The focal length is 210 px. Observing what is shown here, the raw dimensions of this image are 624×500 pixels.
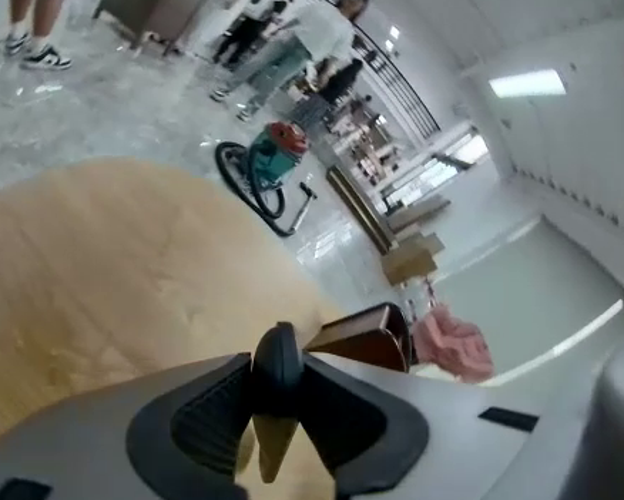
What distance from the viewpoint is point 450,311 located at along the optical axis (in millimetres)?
2661

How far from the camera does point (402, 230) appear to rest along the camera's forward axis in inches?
165.59

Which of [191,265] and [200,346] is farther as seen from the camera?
[191,265]

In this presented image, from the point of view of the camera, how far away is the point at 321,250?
5.594ft

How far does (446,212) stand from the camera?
3.909 metres

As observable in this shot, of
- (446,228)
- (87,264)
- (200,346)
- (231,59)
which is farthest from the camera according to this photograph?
(446,228)

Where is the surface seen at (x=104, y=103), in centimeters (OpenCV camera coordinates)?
(-95.8, -72.9, 61.7)

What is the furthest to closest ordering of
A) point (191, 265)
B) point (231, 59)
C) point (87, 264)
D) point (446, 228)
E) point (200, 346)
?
point (446, 228)
point (231, 59)
point (191, 265)
point (200, 346)
point (87, 264)

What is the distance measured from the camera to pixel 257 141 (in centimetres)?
118.5

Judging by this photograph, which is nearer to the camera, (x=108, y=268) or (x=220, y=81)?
(x=108, y=268)

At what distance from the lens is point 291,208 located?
163.1cm

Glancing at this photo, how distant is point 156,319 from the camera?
147mm

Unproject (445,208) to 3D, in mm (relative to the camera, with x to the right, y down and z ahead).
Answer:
(2630, -791, 4015)

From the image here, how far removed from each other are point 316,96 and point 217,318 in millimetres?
3595

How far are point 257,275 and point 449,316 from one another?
97.40 inches

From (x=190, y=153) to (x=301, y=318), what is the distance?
3.626 ft

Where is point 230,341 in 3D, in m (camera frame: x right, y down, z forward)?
(-0.080, 0.094, 0.198)

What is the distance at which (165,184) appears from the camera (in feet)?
0.719

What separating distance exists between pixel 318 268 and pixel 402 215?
3.551m

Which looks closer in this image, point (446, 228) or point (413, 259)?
point (413, 259)

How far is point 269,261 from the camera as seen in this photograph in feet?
1.048

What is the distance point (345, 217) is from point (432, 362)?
1.936m
